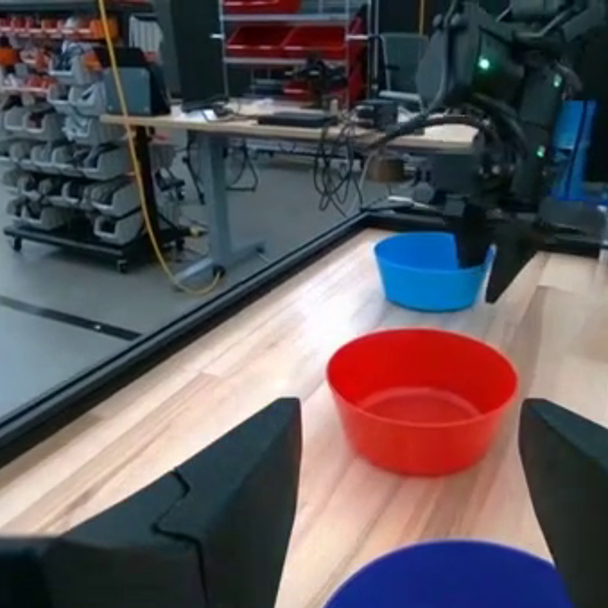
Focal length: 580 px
left or right of the gripper, the light blue bowl at pixel [425, 284]? Use a full sentence. Aligning the TCP with the light blue bowl at pixel [425, 284] requires a shift to the right.
How much reach is still needed along the approach axis to get level with the dark blue bowl at pixel [461, 592]? Use a full sentence. In the gripper's forward direction, the gap from the tips to the dark blue bowl at pixel [461, 592] measures 9.3 cm.
What side-to-side motion aligns the claw with the red bowl at pixel [422, 382]? Use a full sentence. Seen from the wrist camera, the red bowl at pixel [422, 382] is offset from the fingertips by 3.3 cm to the right.
how much further does the gripper need to advance to be level with the red bowl at pixel [422, 382]
Use a full sentence. The red bowl at pixel [422, 382] lies ahead of the gripper tips, along the gripper axis, by 28.8 cm.
In this picture, the dark blue bowl at pixel [461, 592] is left of the gripper or right? Use a full sentence. Aligning the TCP with the dark blue bowl at pixel [461, 592] requires a shift to the right.
Compute the depth of the light blue bowl at pixel [425, 284] in camera coordinates. Use a full sentence. The distance from the camera to the light blue bowl at pixel [425, 284] is 54.4 cm.
